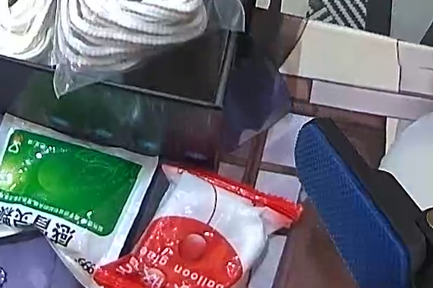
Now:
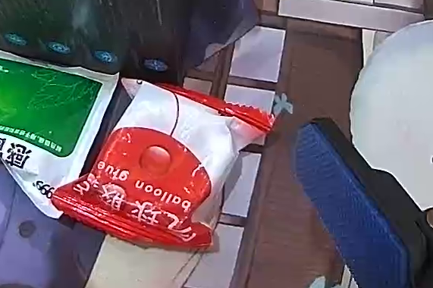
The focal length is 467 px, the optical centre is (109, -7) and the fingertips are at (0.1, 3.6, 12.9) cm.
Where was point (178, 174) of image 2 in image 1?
[212, 259]
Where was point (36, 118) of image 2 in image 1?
[77, 199]
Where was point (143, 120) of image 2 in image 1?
[183, 209]
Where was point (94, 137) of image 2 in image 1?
[133, 219]
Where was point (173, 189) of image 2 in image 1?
[208, 273]
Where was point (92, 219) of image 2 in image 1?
out of view
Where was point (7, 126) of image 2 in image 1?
[50, 206]
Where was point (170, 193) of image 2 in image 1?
[205, 277]
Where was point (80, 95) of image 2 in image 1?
[121, 178]
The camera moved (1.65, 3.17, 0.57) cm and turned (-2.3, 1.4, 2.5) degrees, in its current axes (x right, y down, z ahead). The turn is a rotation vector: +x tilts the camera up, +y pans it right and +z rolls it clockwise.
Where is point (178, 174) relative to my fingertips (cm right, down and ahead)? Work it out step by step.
Same point in image 1: (212, 259)
Lens distortion: too large to triangulate
Estimated depth ~ 15.9 cm
Right of the camera ~ 2.5 cm
Down from the camera ~ 6.6 cm
From the fingertips = (right, down, depth) - fingertips = (2.5, 6.6, 15.9) - (0.1, 3.6, 12.9) = (2.4, 3.0, 3.0) cm
If I closed now, would that point be between the fingertips? no
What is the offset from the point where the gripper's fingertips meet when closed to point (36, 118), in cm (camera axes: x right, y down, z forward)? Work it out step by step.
Same point in image 1: (77, 199)
Lens distortion: too large to triangulate
Estimated depth ~ 19.1 cm
Right of the camera ~ -3.1 cm
Down from the camera ~ 5.3 cm
From the fingertips = (right, down, depth) - fingertips = (-3.1, 5.3, 19.1) - (0.1, 3.6, 12.9) = (-3.2, 1.7, 6.2) cm
If I closed now, would that point be between the fingertips? no
